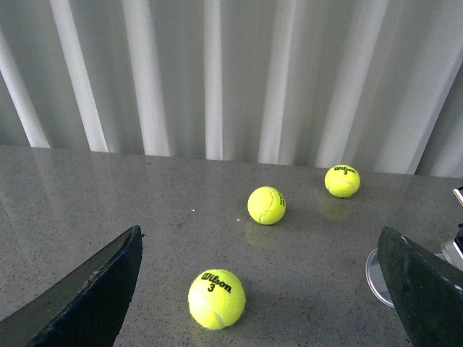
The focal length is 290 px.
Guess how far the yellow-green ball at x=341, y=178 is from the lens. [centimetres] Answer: Its depth is about 58.2 cm.
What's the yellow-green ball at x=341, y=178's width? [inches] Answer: About 2.7 in across.
